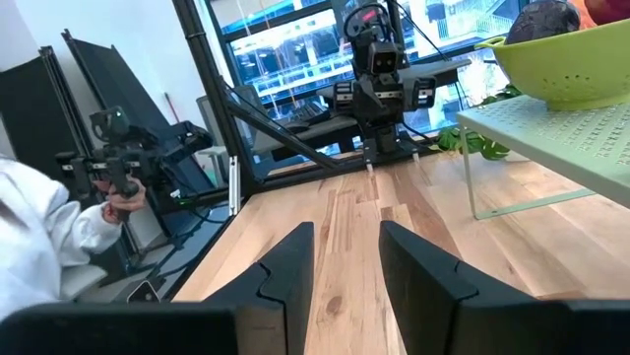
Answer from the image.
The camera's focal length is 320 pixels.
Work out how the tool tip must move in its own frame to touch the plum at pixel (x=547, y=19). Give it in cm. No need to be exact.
18 centimeters to the right, 9 centimeters up and 20 centimeters forward
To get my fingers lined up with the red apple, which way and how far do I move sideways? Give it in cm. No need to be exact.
21 centimeters to the right
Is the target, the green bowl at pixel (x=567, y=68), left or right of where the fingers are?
Right
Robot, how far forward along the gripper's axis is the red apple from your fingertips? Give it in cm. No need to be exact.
18 centimeters
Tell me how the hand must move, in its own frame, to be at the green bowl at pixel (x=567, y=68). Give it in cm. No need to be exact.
19 centimeters to the right, 5 centimeters up and 17 centimeters forward
